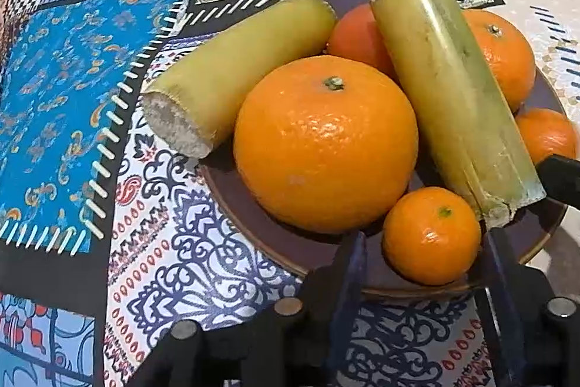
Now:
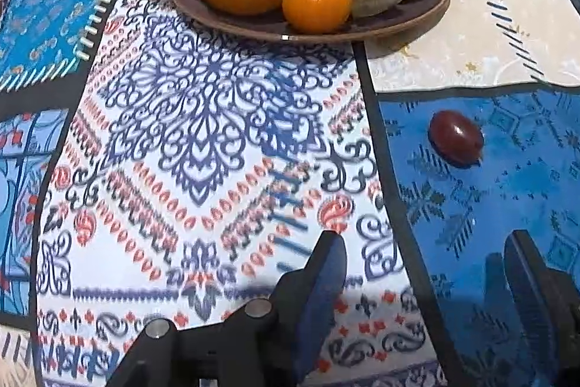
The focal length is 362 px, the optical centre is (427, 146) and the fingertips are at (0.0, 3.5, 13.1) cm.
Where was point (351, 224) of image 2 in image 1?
out of view
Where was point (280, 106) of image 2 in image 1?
[392, 374]
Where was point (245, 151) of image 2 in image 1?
out of view
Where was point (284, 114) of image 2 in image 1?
[398, 386]
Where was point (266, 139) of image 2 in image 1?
out of view
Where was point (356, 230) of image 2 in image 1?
out of view
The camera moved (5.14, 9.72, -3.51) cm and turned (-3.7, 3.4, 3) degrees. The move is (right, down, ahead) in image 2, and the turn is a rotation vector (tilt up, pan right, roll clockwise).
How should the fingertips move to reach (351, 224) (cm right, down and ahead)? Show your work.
In image 1: out of view, so can't triangulate
Depth by eye ≈ 13.7 cm
Right of the camera = (x - centre x) × depth / focal length = (351 - 427) × 13.7 / 362 = -2.9 cm
Down from the camera = (y - centre y) × depth / focal length = (224 - 146) × 13.7 / 362 = 3.0 cm
Offset = (right, down, depth) - fingertips = (-2.9, 3.0, 13.7) - (0.0, 3.5, 13.1) = (-2.9, -0.5, 0.6) cm
Is that point where the fingertips would close? maybe
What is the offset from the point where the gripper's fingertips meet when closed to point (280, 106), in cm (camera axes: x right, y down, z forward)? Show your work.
In image 1: (392, 374)
Lens distortion: too large to triangulate
Depth by eye ≈ 15.5 cm
Right of the camera ≈ -6.7 cm
Down from the camera ≈ -1.8 cm
Offset = (right, down, depth) - fingertips = (-6.7, -1.8, 15.5) - (0.0, 3.5, 13.1) = (-6.7, -5.3, 2.4) cm
Is that point where the fingertips would close? no
